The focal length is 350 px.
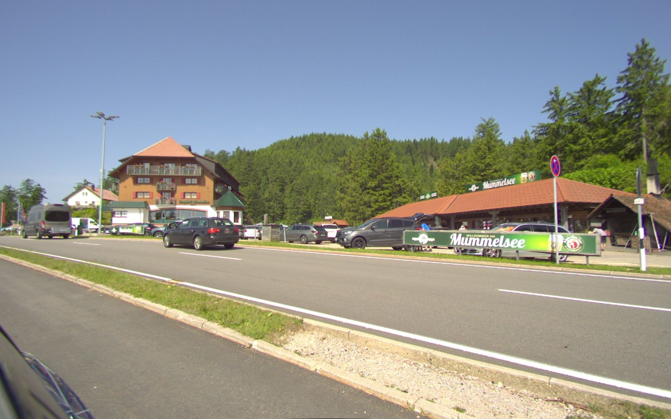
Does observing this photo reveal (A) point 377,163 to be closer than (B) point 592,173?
No

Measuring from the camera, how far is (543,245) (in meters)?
10.4

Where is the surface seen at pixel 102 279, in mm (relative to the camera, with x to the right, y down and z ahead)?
(-4777, 1460, 7300)

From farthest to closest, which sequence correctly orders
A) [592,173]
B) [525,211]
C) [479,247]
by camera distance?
[592,173]
[525,211]
[479,247]

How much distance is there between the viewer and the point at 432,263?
34.7 feet

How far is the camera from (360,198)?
64049 mm

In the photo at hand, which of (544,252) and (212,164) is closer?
(544,252)

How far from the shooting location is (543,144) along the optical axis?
72298 mm

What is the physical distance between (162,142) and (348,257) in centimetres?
6973

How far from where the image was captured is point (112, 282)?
23.7 feet

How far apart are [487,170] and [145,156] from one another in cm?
6658

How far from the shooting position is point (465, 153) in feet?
235

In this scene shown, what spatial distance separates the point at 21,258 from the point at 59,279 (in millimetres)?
4920

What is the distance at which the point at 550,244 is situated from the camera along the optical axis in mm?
10291

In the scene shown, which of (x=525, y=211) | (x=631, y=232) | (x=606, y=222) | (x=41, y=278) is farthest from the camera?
(x=525, y=211)

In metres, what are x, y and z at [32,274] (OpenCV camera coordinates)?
(-7.38, 1.61, 8.64)

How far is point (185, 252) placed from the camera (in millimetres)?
14568

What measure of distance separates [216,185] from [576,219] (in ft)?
203

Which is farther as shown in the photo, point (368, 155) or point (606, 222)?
point (368, 155)

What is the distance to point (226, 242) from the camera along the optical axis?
14280 mm

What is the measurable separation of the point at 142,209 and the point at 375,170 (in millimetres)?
46105

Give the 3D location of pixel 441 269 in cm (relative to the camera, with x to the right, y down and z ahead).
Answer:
(297, 159, 932)

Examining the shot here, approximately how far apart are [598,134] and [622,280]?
60778 millimetres
